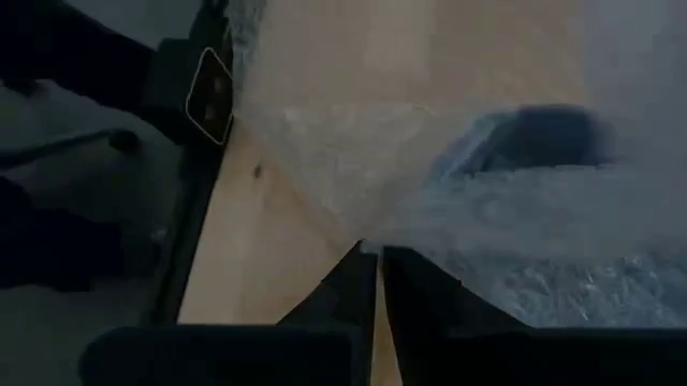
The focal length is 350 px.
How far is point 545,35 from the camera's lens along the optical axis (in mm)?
241

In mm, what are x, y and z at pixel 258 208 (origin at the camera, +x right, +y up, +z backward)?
(-53, -9, -213)

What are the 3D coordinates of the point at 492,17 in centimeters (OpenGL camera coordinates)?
(10.5, 12.6, -24.7)

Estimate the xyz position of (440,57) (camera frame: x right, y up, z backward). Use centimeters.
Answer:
(6.6, 9.5, -23.9)

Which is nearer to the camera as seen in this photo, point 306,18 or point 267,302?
point 267,302

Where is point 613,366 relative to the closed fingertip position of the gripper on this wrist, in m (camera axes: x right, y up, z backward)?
(0.017, 0.001, 0.074)

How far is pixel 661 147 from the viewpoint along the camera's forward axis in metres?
0.217

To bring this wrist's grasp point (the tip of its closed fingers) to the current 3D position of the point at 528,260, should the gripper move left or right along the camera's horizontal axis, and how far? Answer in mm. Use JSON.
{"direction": "right", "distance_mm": 95}

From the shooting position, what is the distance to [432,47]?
0.242 metres

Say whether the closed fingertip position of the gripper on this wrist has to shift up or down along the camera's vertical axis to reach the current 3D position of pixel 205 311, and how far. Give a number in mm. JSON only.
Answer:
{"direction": "down", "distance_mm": 48}

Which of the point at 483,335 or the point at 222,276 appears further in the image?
the point at 222,276

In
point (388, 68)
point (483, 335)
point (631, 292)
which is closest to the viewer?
point (483, 335)

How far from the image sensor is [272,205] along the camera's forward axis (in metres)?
0.214

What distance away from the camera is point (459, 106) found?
228 mm

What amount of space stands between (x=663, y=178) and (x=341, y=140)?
20.0 cm

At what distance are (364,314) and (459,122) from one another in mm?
190

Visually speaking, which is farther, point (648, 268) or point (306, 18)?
point (306, 18)

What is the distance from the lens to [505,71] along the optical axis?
0.235m

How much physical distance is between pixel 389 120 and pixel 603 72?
0.491ft

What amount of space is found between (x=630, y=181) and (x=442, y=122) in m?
0.120

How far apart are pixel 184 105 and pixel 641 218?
266 millimetres

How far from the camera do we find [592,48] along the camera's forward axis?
0.237 metres

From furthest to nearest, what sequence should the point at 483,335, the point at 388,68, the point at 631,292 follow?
the point at 388,68, the point at 631,292, the point at 483,335

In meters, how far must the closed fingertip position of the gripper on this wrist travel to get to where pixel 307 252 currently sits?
0.102

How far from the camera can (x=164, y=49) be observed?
0.614 feet

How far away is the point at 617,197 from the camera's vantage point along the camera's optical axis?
0.210 meters
